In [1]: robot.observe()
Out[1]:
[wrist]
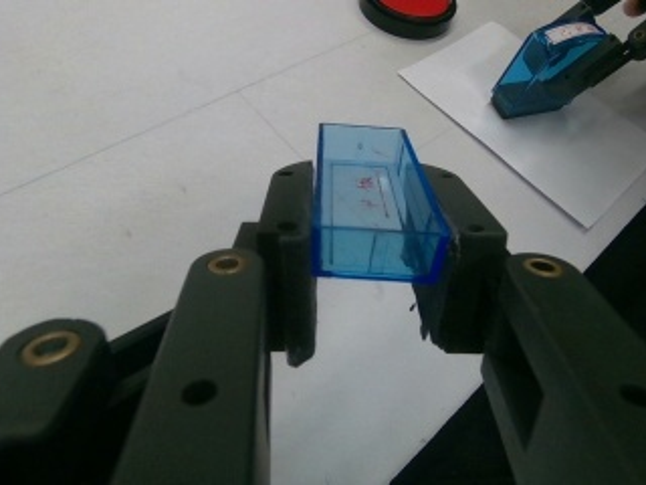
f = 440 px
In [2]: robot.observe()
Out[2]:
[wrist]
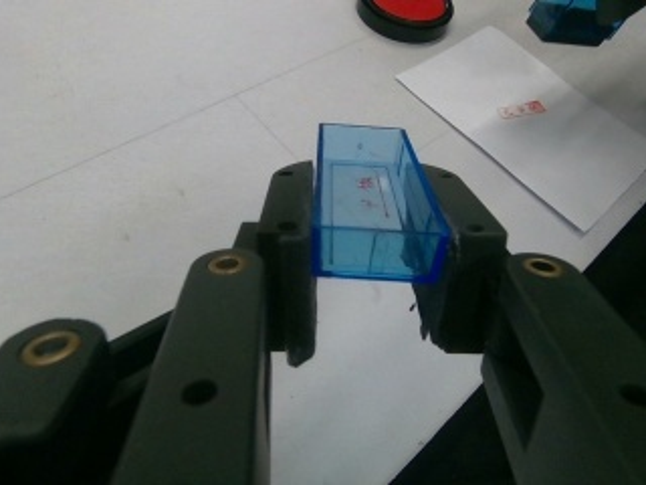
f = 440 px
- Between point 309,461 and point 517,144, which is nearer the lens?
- Point 309,461.
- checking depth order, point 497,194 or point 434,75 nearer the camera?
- Point 497,194.
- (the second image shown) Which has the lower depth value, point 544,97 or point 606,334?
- Point 606,334.
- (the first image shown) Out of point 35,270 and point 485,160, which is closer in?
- Point 35,270.
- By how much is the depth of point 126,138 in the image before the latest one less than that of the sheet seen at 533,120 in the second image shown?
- 54 millimeters.
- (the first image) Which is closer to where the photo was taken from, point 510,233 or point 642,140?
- Point 510,233.
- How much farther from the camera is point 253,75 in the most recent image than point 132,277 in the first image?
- 75 millimeters.
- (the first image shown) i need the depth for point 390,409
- 177 millimeters.
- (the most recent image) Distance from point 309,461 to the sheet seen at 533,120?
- 243 millimeters.
